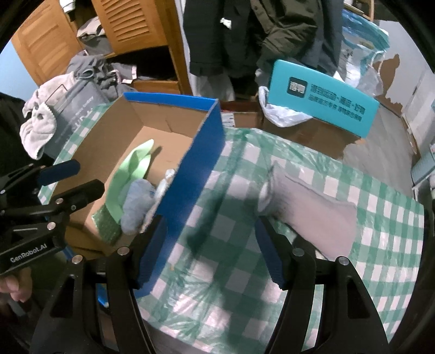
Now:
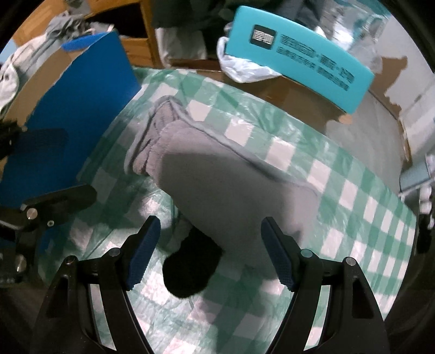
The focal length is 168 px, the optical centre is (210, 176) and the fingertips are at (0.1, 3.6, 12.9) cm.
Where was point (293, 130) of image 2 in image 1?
[336, 169]
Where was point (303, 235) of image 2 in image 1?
[349, 237]
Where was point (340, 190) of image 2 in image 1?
[367, 201]
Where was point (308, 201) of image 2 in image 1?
[350, 213]
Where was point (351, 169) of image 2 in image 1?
[372, 186]
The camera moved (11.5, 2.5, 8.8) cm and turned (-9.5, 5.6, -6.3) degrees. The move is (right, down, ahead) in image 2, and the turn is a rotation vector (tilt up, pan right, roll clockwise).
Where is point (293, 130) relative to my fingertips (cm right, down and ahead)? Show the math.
Match in image 1: (336, 169)
Lens distortion: too large to triangulate
Estimated depth ~ 18.7 cm
Right of the camera ~ 10.4 cm
Down from the camera ~ -5.7 cm
From the fingertips = (right, down, depth) - fingertips = (10.4, -5.7, 18.7) - (0.1, 3.6, 12.9) = (10.3, -9.3, 5.8) cm
Between the fingers? no
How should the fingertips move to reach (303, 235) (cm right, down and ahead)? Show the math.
Match in image 1: (349, 237)
Lens distortion: too large to triangulate
Estimated depth ~ 15.4 cm
Right of the camera ~ 10.0 cm
Down from the camera ~ 6.4 cm
From the fingertips = (right, down, depth) - fingertips = (10.0, 6.4, 15.4) - (0.1, 3.6, 12.9) = (9.9, 2.8, 2.5) cm
Between the fingers? no
